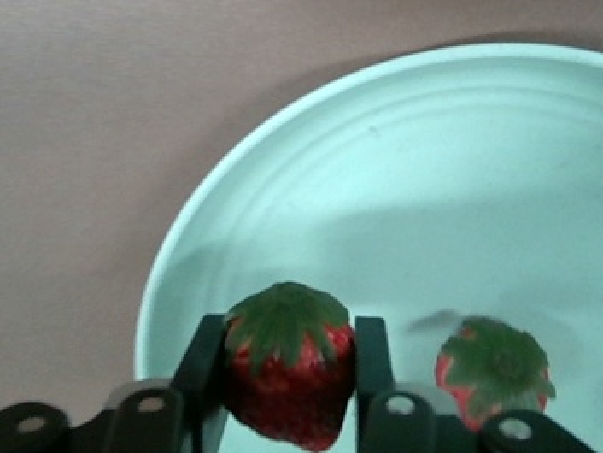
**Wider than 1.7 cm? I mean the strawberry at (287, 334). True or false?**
true

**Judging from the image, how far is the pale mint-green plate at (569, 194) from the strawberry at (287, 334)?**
9.4 cm

